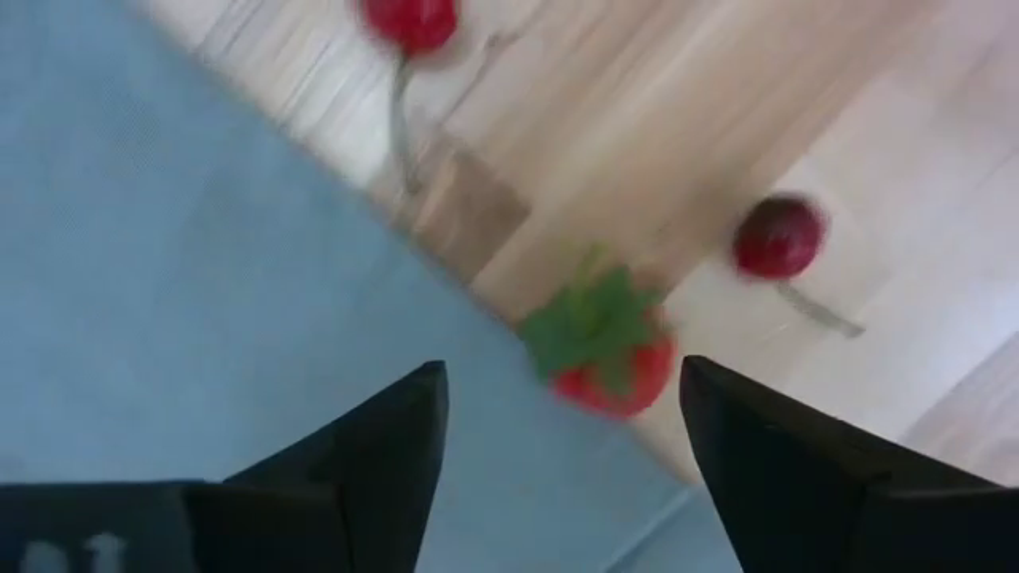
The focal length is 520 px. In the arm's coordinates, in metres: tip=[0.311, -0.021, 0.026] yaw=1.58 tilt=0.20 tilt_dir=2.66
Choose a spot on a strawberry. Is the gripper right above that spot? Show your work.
Strawberry: at (602, 354)
Spot straight below the gripper: (542, 341)
Offset right in the image ≈ 0.015 m
Offset up in the image ≈ -0.001 m
Image right, in the arm's axes = (cos(yaw), sin(yaw)) = (cos(1.58), sin(1.58)) = (-0.009, 1.000)
Image up, in the arm's axes = (-sin(yaw), cos(yaw)) = (-1.000, -0.009)
Move = offset right · image right + offset up · image up = 0.015 · (-0.009, 1.000) + (-0.001) · (-1.000, -0.009) = (0.001, 0.015) m
New position = tip + move = (0.311, -0.021) + (0.001, 0.015) = (0.312, -0.006) m
Length of the move = √(0.001² + 0.015²) = 0.015 m
Lined up (within 0.02 m)? 0.015 < 0.02, so yes
